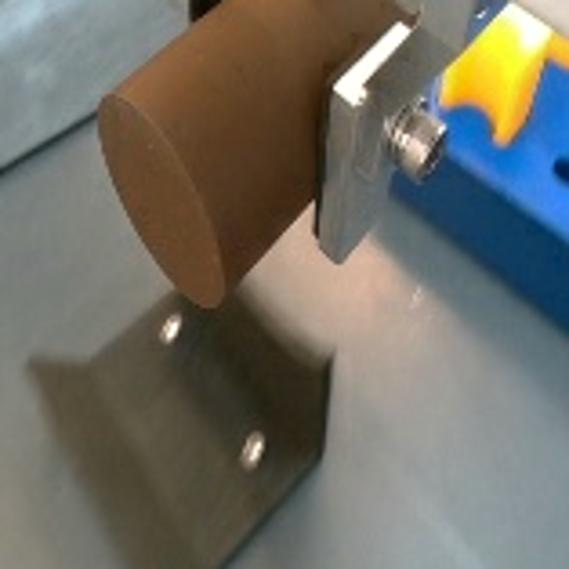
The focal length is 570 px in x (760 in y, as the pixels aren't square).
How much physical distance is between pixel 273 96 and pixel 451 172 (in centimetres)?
26.1

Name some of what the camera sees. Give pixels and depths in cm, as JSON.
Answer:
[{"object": "yellow block", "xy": [509, 63], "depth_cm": 32.5}]

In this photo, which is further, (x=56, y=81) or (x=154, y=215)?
(x=56, y=81)

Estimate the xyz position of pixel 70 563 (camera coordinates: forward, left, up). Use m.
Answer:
(0.277, 0.106, -0.104)

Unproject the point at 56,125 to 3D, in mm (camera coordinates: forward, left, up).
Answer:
(416, 173, 91)

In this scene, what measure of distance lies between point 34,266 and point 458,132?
11.01 inches

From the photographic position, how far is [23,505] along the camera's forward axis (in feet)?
0.95

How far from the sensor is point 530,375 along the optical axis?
12.98 inches

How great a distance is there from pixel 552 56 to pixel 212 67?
0.35 metres

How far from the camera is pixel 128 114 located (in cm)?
10.8

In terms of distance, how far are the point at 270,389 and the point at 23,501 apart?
13.7cm

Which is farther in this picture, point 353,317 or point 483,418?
point 353,317

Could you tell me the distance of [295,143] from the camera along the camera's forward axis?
115 millimetres

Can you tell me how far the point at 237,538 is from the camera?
27.8 cm

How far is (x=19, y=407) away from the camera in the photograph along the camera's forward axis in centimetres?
31.7

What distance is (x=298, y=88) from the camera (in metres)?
0.11

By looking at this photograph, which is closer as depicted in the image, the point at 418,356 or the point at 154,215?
the point at 154,215

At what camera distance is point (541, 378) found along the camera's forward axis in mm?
329
